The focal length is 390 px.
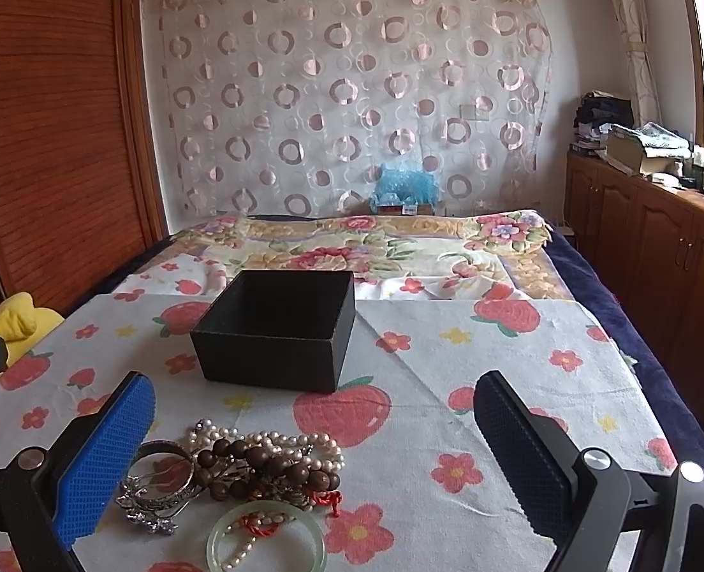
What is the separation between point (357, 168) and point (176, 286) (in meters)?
1.406

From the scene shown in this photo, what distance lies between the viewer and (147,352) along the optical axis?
1.278 feet

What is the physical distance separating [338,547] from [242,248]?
4.226 ft

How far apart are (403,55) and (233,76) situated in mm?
972

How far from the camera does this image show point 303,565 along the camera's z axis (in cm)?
19.1

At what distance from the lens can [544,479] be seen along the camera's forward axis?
0.069 meters

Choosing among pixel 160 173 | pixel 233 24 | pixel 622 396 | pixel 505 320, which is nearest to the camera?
pixel 622 396

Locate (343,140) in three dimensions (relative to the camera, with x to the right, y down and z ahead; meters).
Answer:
(-0.039, -0.810, 2.095)

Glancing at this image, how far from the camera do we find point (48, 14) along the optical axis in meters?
0.677

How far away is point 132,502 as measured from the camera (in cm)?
20.9

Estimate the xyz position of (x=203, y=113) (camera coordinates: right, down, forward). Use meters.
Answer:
(-0.868, -1.023, 2.056)

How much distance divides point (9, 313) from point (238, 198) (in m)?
1.862

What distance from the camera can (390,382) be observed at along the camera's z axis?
0.342 metres

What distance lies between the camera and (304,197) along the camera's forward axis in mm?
2256

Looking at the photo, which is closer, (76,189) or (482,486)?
(482,486)

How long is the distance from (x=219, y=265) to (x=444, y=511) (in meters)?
1.121

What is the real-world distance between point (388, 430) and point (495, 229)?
125.1 centimetres

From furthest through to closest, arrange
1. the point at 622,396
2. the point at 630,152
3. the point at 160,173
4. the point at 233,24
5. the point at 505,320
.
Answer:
1. the point at 160,173
2. the point at 233,24
3. the point at 630,152
4. the point at 505,320
5. the point at 622,396

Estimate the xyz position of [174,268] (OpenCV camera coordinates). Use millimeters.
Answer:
(-561, -53, 1156)

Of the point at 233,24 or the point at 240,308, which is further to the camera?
the point at 233,24

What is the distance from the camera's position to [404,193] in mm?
2129

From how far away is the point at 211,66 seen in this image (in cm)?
192.4

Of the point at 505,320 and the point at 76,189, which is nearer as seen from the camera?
the point at 505,320
